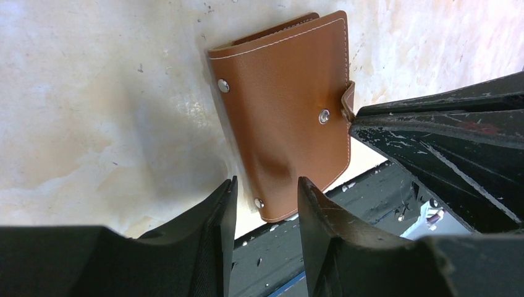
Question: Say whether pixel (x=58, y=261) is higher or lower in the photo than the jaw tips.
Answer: lower

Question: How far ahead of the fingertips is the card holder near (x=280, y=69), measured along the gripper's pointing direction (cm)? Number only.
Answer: 3

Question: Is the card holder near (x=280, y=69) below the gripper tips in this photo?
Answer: no

